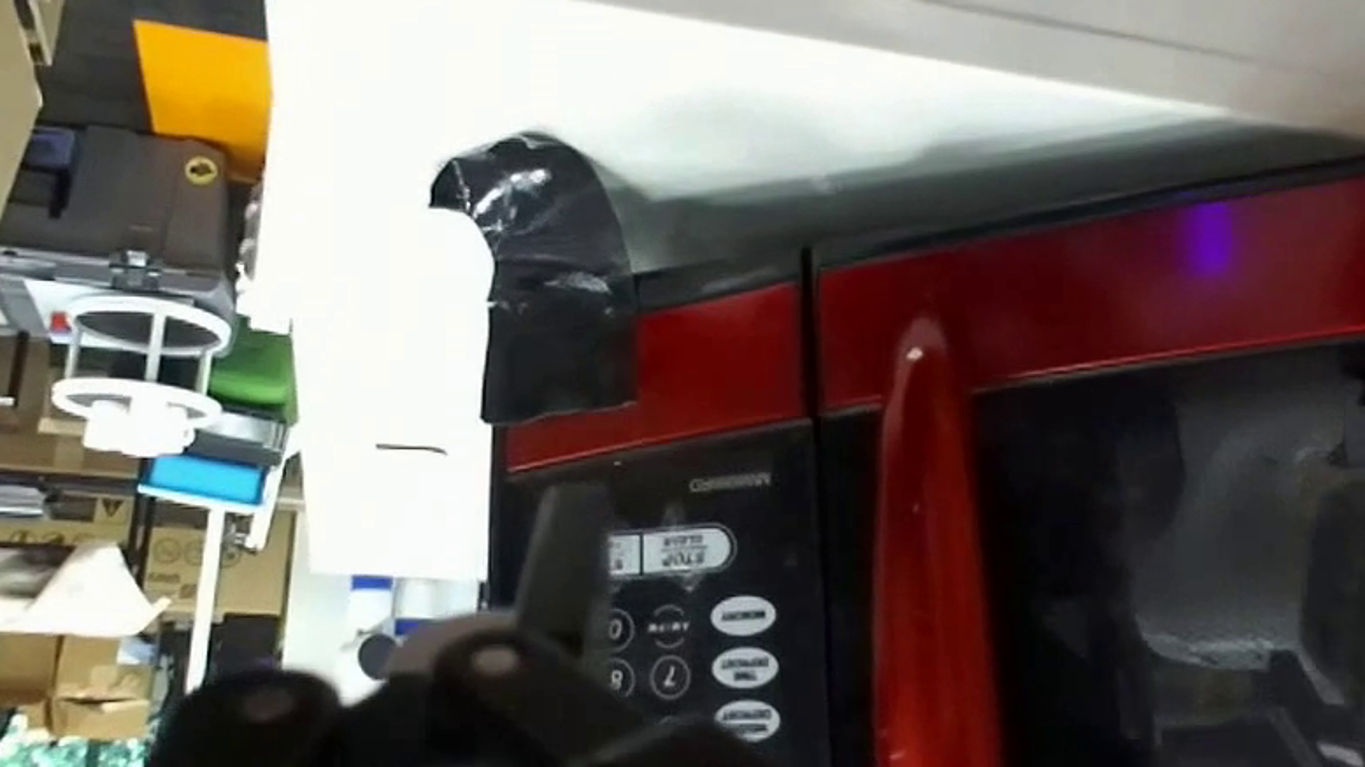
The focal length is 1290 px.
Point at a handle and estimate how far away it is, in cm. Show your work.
Position in the image: (930, 585)
Opposite edges: (872, 575), (983, 566)
Span in pixels = sqrt((983 - 872)^2 + (575 - 566)^2) = 111 px
True span ≈ 2.5 cm
Distance from the camera = focal length * true span / span in pixels = 1290 * 2.5 / 111 = 29.1 cm
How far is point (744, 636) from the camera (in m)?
0.33
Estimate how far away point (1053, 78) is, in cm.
31.1
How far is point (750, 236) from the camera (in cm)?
40.1
